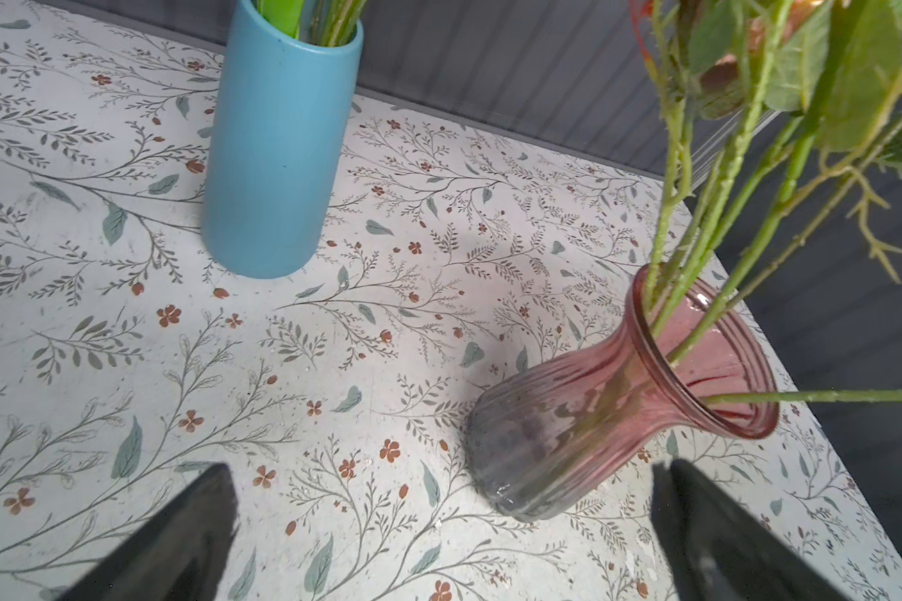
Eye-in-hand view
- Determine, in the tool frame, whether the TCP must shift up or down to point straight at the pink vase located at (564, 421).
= down
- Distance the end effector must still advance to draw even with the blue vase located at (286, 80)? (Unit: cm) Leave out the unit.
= 19.7
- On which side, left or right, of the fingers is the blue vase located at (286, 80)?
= left
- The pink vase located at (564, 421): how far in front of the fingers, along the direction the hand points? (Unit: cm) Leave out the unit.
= 13.8
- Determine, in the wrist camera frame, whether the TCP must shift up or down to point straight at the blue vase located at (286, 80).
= up
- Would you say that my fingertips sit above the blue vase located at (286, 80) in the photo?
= no
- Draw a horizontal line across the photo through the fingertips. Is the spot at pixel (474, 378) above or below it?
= above
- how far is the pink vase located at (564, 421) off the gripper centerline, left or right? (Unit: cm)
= right by 7.8
